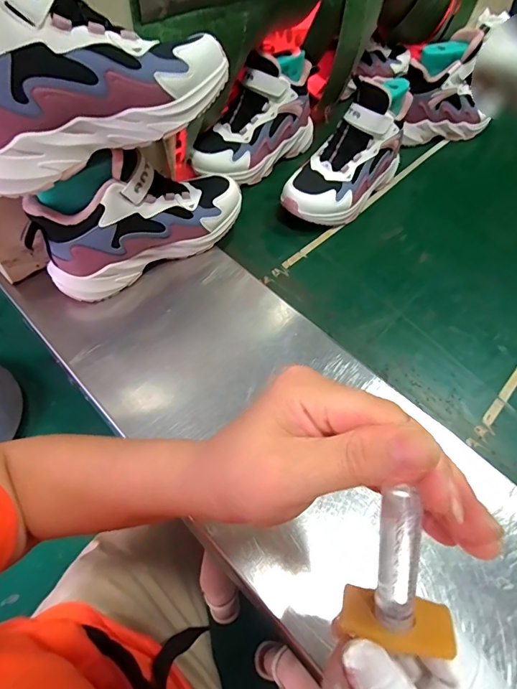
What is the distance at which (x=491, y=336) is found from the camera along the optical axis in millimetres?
520

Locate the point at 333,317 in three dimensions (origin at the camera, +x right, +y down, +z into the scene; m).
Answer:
(0.097, -0.035, 0.529)

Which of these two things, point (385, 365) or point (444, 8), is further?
point (444, 8)

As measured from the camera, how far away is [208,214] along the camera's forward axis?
0.494 m

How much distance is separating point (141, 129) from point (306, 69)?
1.348 feet

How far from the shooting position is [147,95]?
0.349m

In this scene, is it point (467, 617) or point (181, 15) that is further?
point (181, 15)

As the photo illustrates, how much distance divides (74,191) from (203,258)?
0.599ft

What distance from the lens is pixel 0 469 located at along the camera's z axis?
0.279m

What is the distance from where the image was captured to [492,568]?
339 millimetres

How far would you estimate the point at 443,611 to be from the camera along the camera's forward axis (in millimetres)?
183

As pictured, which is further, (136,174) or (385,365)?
(385,365)

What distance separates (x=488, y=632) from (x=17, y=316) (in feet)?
4.838

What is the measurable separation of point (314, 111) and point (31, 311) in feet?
1.925

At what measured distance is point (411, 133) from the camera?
730mm

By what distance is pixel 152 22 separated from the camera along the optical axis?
0.410 meters

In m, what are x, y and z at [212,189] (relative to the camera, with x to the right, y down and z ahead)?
(-0.057, -0.191, 0.502)

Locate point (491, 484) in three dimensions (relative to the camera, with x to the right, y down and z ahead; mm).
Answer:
(216, 130, 378)

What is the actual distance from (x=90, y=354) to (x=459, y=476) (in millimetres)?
385

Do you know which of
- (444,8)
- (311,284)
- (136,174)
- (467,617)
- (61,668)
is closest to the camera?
(61,668)

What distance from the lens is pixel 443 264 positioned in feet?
1.914

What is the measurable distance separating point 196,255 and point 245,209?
177mm

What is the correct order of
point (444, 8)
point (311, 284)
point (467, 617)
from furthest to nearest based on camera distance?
point (444, 8) → point (311, 284) → point (467, 617)
